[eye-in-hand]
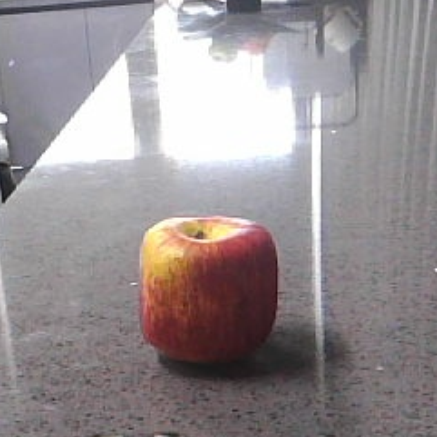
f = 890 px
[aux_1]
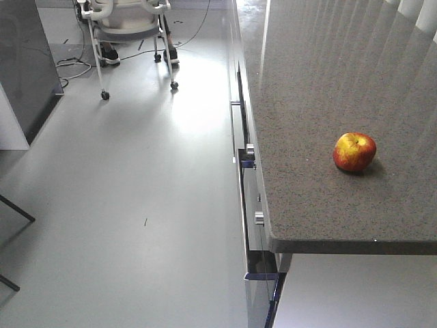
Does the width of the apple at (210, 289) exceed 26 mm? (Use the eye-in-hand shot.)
yes
